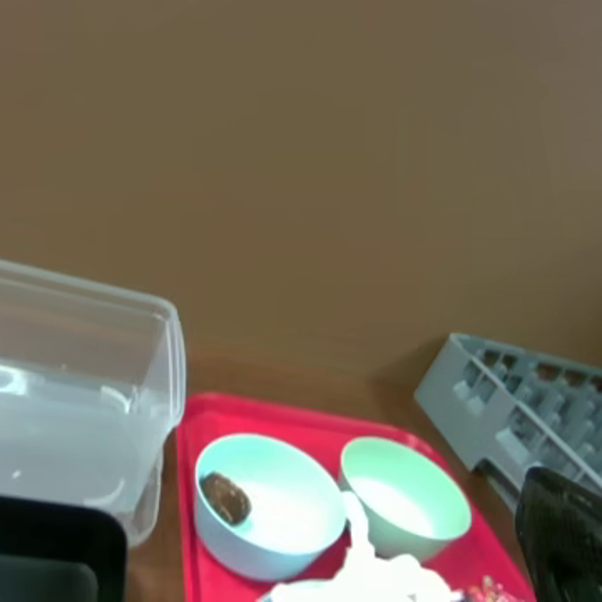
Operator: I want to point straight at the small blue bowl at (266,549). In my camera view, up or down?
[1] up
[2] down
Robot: 2
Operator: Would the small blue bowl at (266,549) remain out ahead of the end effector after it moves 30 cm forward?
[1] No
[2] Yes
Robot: 1
